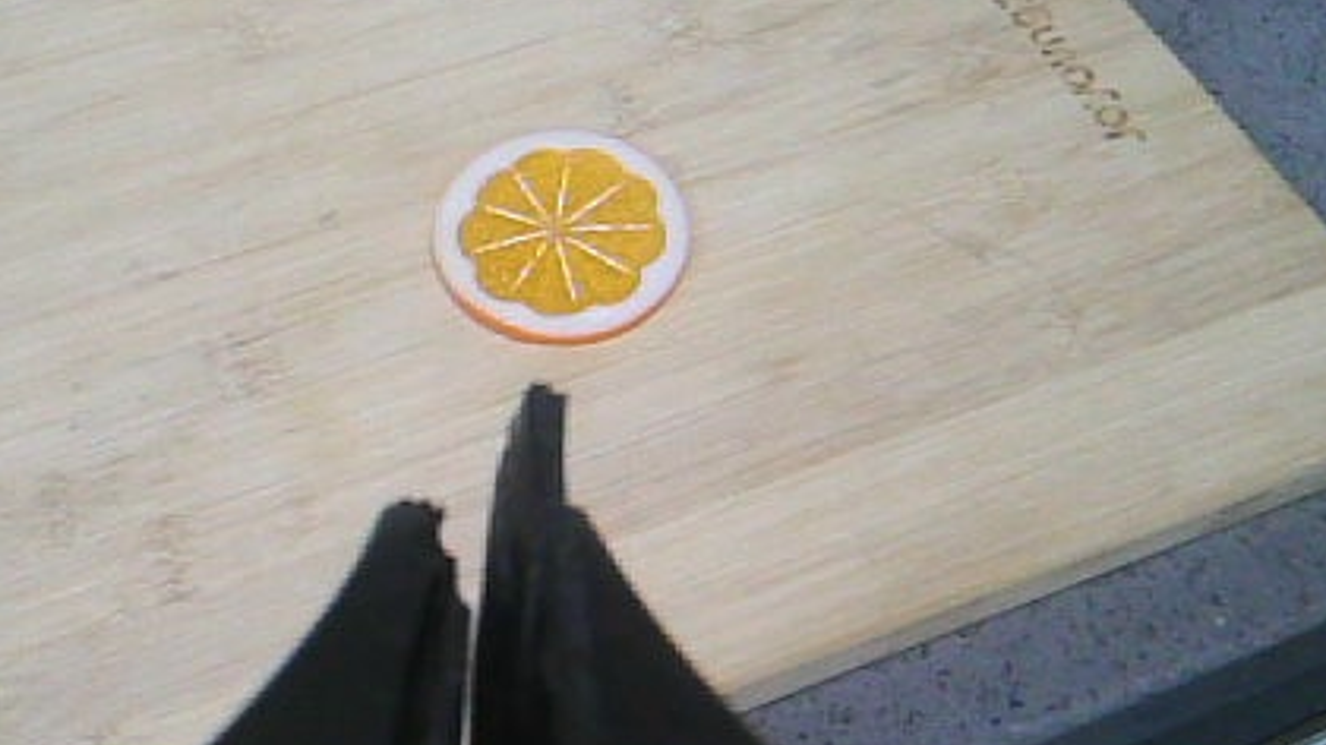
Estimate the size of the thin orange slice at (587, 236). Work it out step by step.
True size ≈ 5.6 cm
Opposite edges: (434, 236), (686, 236)
Size in pixels = 686 − 434 = 252 px
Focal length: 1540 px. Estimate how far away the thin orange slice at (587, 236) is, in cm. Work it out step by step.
Depth = focal length × true size ÷ size in pixels = 1540 × 5.6 ÷ 252 = 34.2 cm
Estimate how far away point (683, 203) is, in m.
0.351
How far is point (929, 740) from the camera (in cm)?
29.5
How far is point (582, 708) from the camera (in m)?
0.087
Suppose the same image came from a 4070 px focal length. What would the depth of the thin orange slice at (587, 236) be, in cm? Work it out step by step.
Depth = focal length × true size ÷ size in pixels = 4070 × 5.6 ÷ 252 = 90.4 cm
